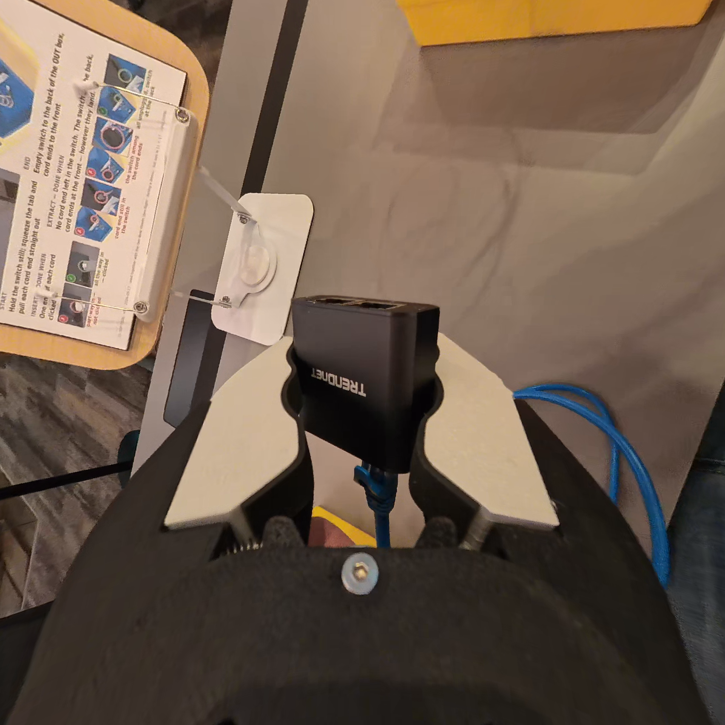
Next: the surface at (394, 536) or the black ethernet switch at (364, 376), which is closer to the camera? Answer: black ethernet switch at (364, 376)
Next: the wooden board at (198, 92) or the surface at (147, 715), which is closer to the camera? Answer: surface at (147, 715)
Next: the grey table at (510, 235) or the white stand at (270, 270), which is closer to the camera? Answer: grey table
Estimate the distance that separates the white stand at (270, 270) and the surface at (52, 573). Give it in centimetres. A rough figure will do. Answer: 327
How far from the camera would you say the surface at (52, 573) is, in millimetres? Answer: 2246
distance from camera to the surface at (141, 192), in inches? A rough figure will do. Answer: 12
